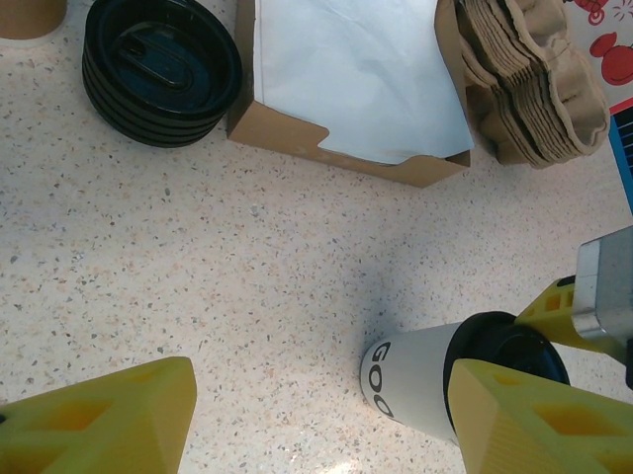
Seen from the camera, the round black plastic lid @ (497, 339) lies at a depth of 0.21 m.
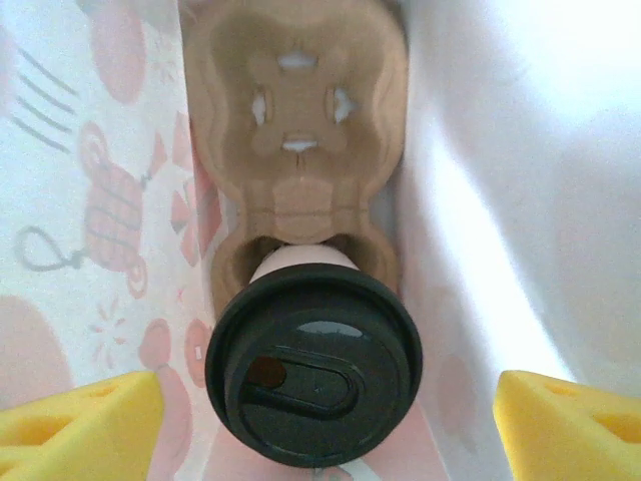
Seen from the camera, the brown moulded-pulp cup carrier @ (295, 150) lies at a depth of 0.22 m.
